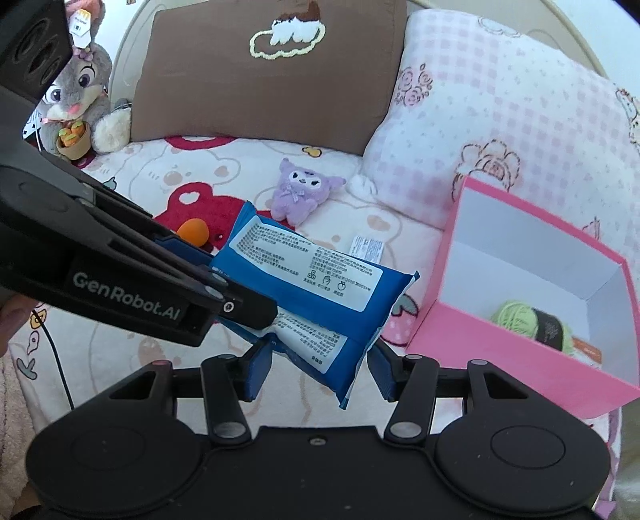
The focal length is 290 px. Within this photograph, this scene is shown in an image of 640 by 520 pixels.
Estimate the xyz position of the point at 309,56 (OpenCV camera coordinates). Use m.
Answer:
(-0.012, -0.369, 0.400)

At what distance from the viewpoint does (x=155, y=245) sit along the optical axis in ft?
0.297

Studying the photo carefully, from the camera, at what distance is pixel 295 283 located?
0.161 metres

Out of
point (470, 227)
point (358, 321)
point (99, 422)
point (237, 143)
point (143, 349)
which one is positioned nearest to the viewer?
point (99, 422)

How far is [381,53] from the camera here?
1.232ft

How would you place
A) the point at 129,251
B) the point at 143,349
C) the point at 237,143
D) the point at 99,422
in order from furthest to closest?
the point at 237,143 → the point at 143,349 → the point at 129,251 → the point at 99,422

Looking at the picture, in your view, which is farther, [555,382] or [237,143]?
[237,143]

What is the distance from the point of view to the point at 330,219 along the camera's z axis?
1.395ft

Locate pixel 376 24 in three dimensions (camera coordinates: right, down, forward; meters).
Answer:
(0.096, -0.407, 0.345)

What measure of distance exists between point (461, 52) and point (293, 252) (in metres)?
0.427

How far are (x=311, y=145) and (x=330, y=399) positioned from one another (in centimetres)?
45.2

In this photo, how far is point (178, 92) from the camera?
19.61 inches

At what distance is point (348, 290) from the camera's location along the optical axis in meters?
0.143

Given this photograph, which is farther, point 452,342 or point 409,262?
point 409,262

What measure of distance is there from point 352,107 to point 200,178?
0.293 m

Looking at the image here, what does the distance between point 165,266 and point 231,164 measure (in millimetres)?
481

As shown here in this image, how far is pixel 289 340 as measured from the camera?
143 mm

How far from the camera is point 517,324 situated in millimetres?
242

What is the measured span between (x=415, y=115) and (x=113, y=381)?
1.750ft

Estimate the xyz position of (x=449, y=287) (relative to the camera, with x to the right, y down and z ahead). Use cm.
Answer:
(16.9, 1.4, 35.3)

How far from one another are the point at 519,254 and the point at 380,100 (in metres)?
0.329

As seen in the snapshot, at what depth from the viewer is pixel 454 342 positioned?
242mm
